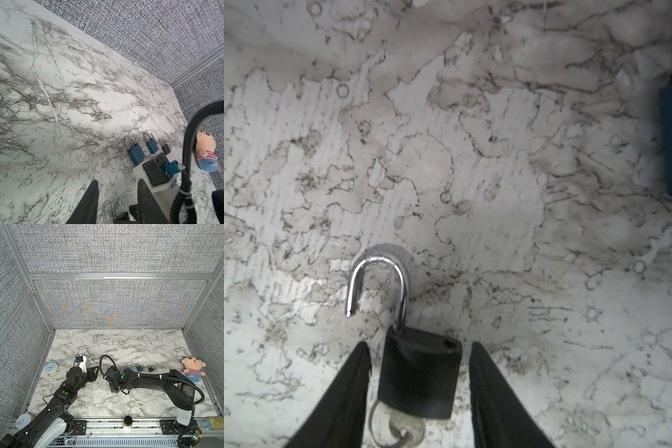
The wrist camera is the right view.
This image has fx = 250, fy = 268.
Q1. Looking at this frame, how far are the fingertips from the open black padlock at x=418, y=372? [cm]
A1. Close to 0.5 centimetres.

